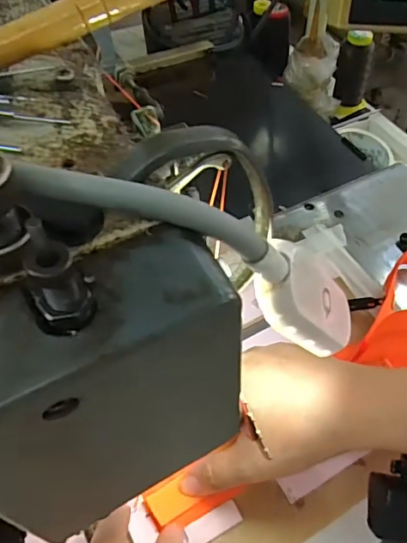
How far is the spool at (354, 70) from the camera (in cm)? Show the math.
Edges: (357, 30), (344, 119)
True size ≈ 13.2 cm
Size in pixels = √((357 - 344)² + (119 - 30)²) = 90 px
Focal length ≈ 490 px
Distance from the camera = focal length × true size / size in pixels = 490 × 13.2 / 90 = 71.9 cm
